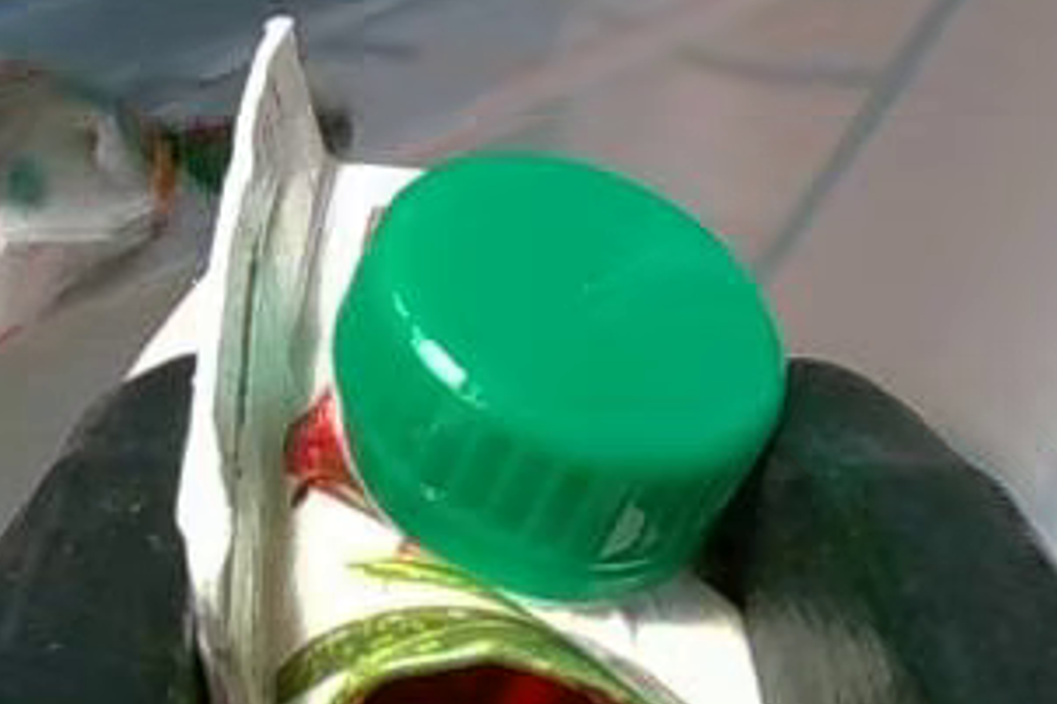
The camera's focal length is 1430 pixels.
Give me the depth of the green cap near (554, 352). about 76mm
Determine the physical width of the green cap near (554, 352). about 24mm
